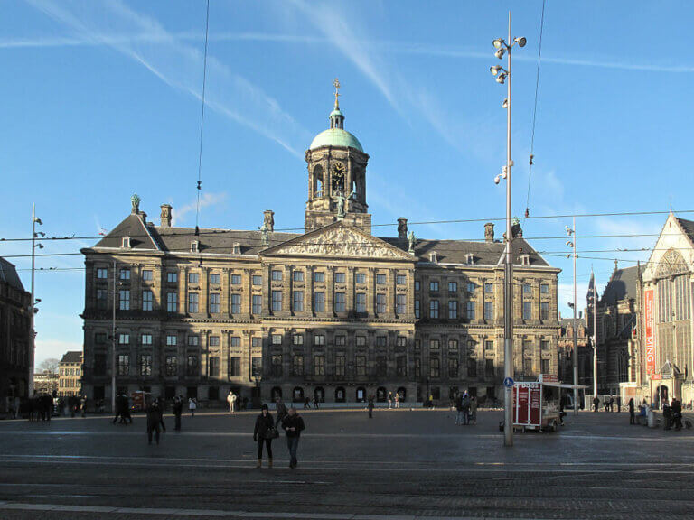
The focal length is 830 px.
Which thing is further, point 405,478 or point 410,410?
point 410,410

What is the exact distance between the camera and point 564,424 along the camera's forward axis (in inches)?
1848

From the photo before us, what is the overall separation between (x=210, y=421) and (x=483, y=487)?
36.6 meters

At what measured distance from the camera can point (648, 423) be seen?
1779 inches

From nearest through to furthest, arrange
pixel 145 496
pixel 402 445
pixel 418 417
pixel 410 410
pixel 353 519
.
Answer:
pixel 353 519
pixel 145 496
pixel 402 445
pixel 418 417
pixel 410 410

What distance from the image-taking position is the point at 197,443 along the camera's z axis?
31.2 metres

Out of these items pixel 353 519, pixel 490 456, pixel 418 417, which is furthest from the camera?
pixel 418 417

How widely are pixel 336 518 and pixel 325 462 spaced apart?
1064cm

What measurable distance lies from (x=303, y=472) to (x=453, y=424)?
27264 mm

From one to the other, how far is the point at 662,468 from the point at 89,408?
220ft

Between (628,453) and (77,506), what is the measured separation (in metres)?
18.3

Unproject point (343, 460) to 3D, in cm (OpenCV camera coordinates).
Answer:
(-9, 584, 2417)

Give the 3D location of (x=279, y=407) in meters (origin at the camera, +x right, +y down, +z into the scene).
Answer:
(-2.28, 5.01, 28.20)

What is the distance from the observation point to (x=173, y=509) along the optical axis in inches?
562

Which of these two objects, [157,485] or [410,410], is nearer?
[157,485]

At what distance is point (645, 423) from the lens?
154 feet

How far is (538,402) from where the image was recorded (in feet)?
127

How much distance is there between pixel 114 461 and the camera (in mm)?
23766

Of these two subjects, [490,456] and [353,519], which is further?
[490,456]

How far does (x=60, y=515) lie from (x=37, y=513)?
20.3 inches

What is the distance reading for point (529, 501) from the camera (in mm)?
15227

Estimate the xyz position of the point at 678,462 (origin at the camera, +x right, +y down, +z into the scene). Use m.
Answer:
(9.21, 5.64, 23.14)

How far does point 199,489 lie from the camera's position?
17.0 m
